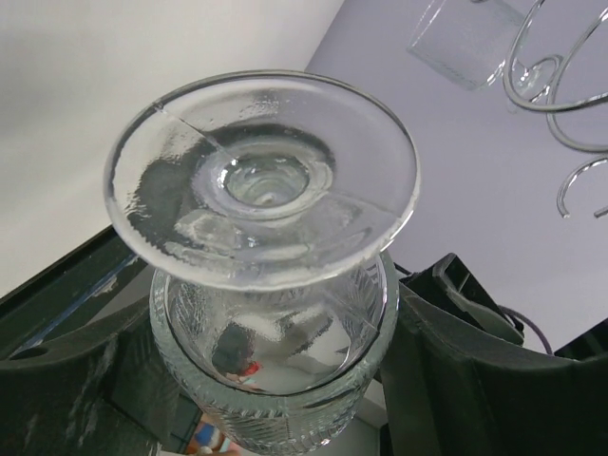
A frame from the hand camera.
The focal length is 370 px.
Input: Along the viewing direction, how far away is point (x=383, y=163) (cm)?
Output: 8.9
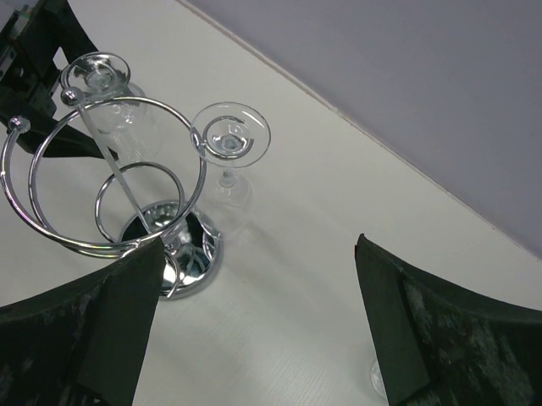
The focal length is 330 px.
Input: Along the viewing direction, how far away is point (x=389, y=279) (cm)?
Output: 10.6
